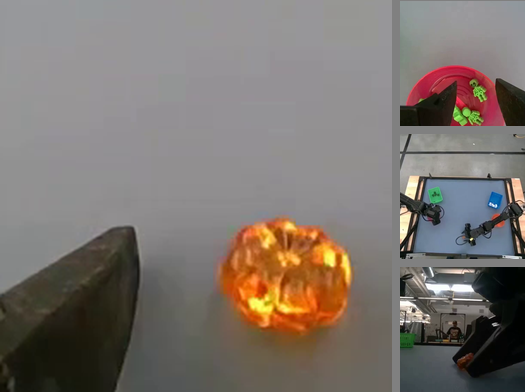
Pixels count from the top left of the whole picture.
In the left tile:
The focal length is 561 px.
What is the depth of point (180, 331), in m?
0.108
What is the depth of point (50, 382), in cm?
6.8
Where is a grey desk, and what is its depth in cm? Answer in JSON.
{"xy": [380, 26], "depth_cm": 14.7}
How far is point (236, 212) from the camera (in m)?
0.121
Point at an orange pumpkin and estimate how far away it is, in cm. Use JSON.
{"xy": [286, 272], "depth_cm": 10.0}
